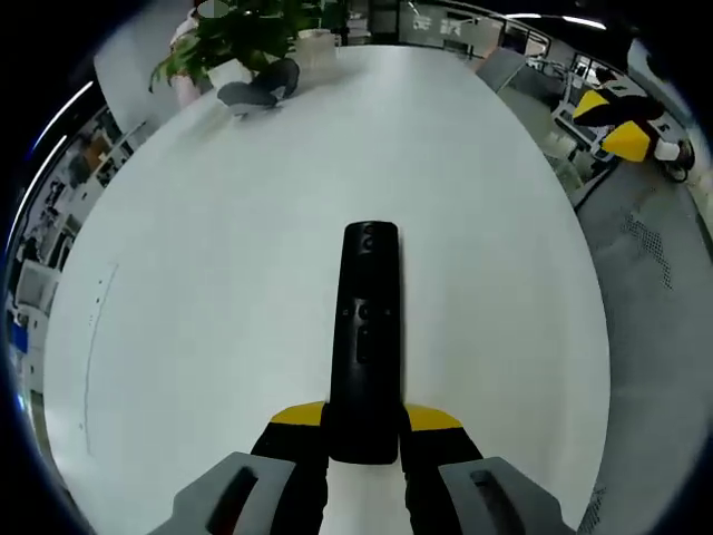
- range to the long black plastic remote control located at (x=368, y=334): 11.6 centimeters
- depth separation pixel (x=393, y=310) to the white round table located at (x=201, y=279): 3.5 centimeters
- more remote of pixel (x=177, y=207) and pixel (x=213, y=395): pixel (x=177, y=207)
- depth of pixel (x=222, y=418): 11.7 centimeters
